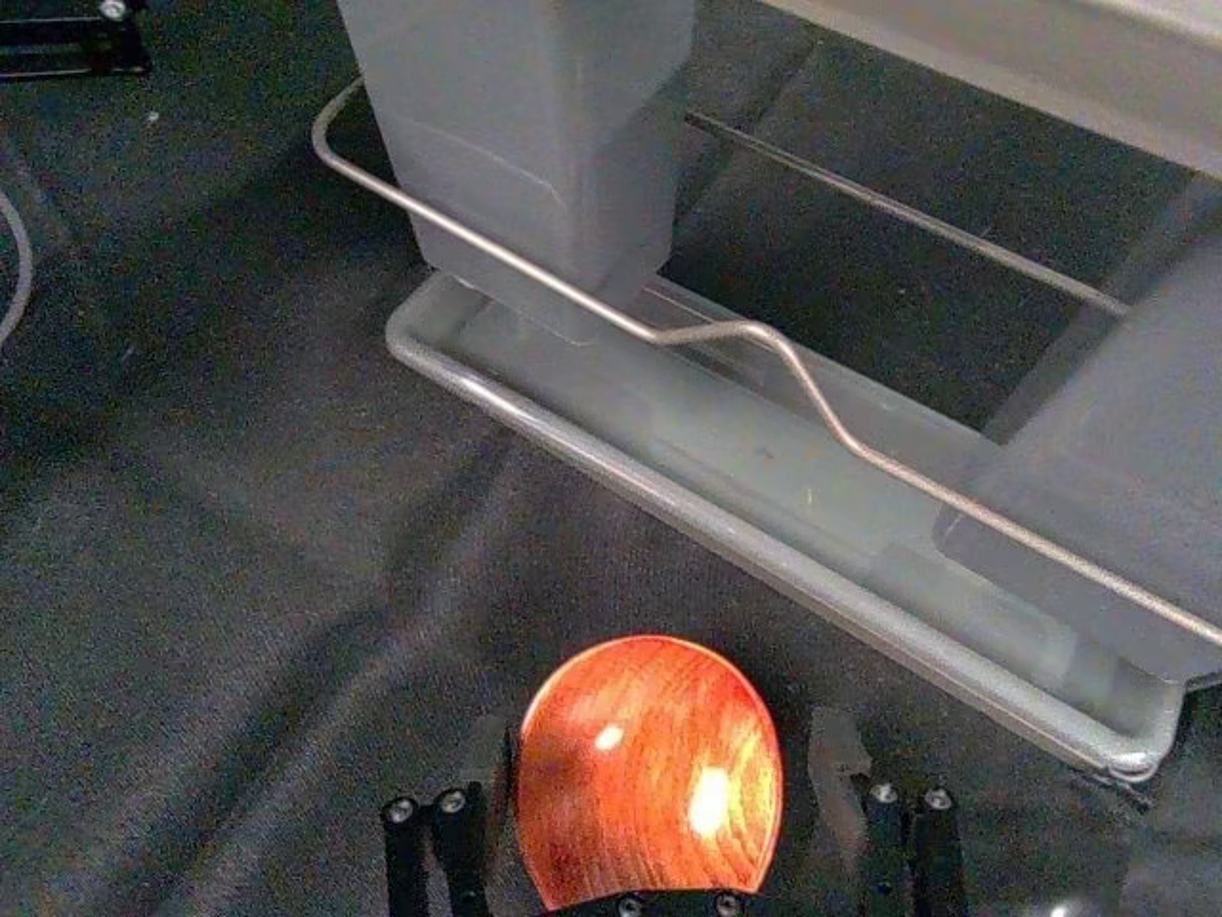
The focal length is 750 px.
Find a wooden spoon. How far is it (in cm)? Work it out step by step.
Position in the image: (652, 755)
Edges: (518, 779), (779, 756)
Apparent span = √((779 − 518)² + (779 − 756)²) = 262 px
Real span ≈ 5.9 cm
Distance from the camera = focal length × real span ÷ apparent span = 750 × 5.9 ÷ 262 = 16.9 cm
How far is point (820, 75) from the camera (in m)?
0.312
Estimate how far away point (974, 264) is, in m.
0.266
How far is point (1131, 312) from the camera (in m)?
0.103
